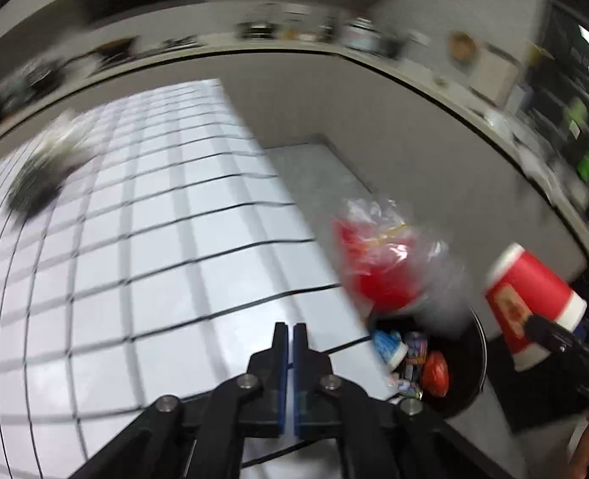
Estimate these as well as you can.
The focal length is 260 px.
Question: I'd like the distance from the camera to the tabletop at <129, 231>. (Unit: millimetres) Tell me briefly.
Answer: Depth: 161 millimeters.

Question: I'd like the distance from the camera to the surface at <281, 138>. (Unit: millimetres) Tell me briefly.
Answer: Depth: 1827 millimeters.

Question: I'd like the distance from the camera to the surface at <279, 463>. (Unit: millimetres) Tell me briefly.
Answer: Depth: 84 millimeters.

